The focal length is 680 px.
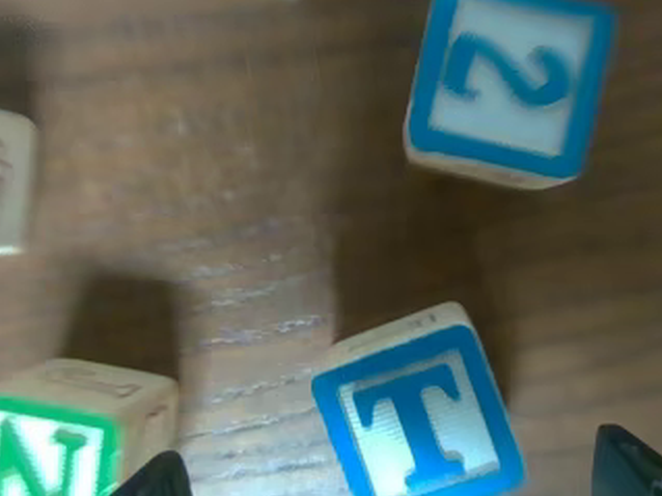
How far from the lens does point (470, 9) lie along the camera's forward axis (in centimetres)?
11.3

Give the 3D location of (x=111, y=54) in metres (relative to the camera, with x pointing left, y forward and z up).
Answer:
(0.048, 0.152, 0.043)

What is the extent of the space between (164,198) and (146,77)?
0.088 feet

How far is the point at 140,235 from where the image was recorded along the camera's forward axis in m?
0.153

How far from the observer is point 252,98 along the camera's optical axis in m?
0.149

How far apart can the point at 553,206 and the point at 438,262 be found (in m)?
0.027

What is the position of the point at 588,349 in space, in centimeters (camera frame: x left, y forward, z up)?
(-5.5, 14.1, -2.2)

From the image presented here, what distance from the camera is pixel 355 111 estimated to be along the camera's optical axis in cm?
14.6

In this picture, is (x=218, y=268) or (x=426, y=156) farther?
(x=218, y=268)

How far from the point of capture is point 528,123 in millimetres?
112

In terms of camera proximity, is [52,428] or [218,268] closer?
[52,428]

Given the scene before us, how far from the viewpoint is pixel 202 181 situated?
0.494 ft

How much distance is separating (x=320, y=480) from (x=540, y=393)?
0.052 meters

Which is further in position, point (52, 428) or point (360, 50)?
point (360, 50)

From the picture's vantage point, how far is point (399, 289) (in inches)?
5.75

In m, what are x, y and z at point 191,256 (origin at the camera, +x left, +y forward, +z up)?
(0.030, 0.151, -0.002)

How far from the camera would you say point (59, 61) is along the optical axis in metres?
0.154

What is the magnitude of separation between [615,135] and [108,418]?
11.5 centimetres

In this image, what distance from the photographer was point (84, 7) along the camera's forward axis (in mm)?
153

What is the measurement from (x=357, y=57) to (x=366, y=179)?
0.087 ft

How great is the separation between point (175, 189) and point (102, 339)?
0.038 m
